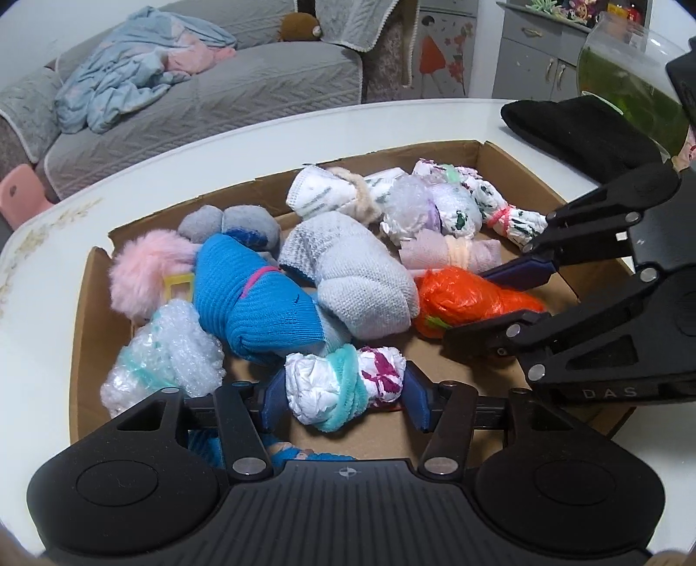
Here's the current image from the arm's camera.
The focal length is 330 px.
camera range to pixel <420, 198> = 200 millimeters.
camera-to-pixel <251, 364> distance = 172 millimeters.
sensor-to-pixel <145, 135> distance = 785 millimeters.
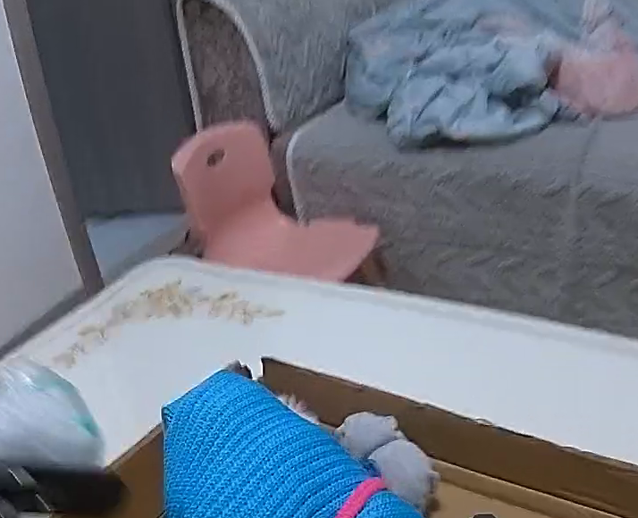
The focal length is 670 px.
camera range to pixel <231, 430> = 128 millimeters.
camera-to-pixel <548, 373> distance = 435 millimeters.
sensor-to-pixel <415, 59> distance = 1333 millimeters.
